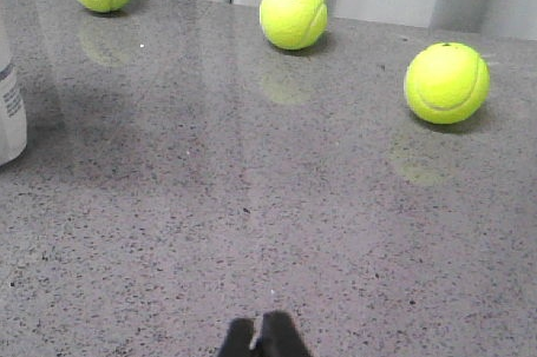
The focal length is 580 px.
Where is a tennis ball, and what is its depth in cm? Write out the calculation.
Pixel: (447, 75)
Edge pixels: (404, 83), (489, 83)
Size in pixels = 489 - 404 = 85 px
Actual size ≈ 6.6 cm
Distance from the camera = focal length * actual size / size in pixels = 580 * 6.6 / 85 = 45.0 cm
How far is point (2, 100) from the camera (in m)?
0.39
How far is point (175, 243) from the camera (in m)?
0.37
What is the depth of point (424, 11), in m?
0.66
